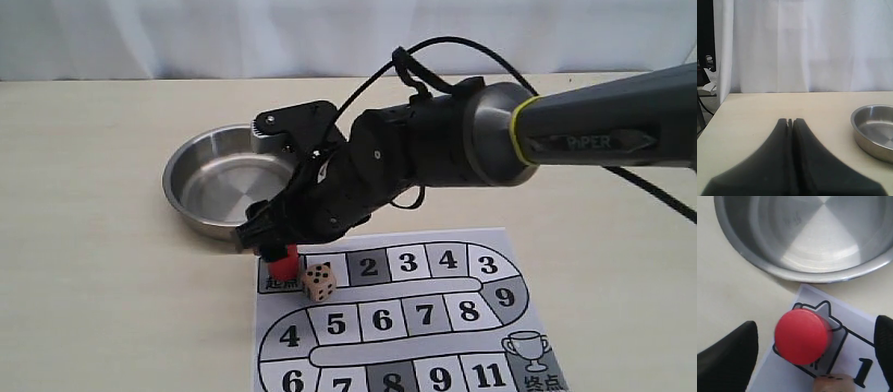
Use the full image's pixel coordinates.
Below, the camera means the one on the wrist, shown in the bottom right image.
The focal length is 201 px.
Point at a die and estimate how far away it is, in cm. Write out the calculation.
Pixel: (834, 384)
Opposite edges: (813, 382), (854, 382)
Span in the image = 854 − 813 = 41 px
Real span ≈ 2.9 cm
Distance = focal length × real span / span in the image = 201 × 2.9 / 41 = 14.2 cm
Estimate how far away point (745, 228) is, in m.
0.188
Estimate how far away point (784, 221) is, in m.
0.202
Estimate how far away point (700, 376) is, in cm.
6.2
